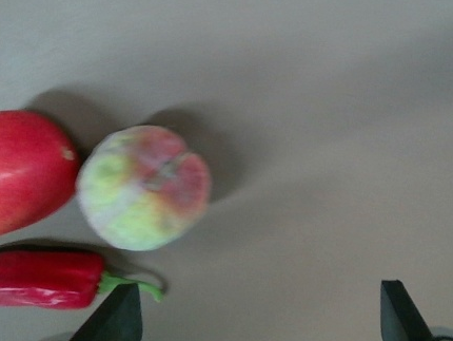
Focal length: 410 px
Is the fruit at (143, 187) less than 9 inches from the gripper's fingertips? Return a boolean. True
